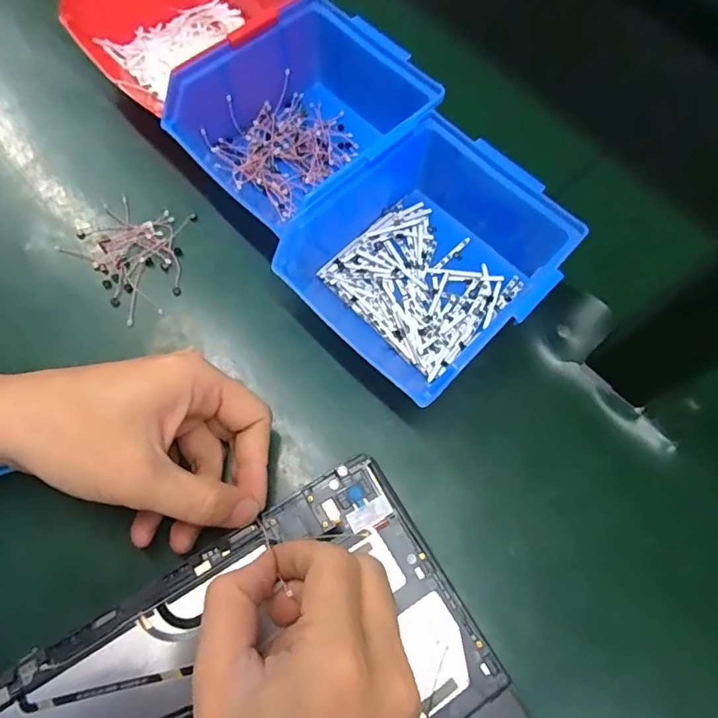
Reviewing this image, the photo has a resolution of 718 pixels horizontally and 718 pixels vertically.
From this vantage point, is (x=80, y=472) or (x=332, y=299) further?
(x=332, y=299)

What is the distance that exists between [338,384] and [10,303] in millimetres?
211

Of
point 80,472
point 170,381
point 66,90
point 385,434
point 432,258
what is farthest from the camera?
point 66,90

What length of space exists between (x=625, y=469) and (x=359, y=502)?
0.531 ft

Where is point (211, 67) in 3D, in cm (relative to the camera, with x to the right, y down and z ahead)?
(-9.2, -18.1, 32.3)

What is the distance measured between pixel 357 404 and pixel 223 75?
0.742 ft

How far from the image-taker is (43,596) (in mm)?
268

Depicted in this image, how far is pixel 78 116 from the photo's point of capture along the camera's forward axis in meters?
0.375

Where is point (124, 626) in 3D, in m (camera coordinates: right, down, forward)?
(-0.108, 0.123, 0.239)

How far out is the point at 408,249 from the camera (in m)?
0.348

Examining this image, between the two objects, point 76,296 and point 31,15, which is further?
point 31,15

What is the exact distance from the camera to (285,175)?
0.360m

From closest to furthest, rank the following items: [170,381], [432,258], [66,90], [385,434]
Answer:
[170,381] < [385,434] < [432,258] < [66,90]

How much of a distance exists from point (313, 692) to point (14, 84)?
45.4 cm

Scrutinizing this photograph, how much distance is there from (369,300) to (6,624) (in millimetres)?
261

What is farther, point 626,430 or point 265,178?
point 265,178

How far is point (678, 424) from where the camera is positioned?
313mm

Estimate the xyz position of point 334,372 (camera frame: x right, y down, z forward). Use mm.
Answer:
(-15, 8, 322)

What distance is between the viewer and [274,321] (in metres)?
0.332

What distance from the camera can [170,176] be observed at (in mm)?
364

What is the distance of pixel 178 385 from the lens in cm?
23.7

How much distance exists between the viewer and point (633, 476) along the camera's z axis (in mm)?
305

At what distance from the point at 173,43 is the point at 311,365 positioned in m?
0.263
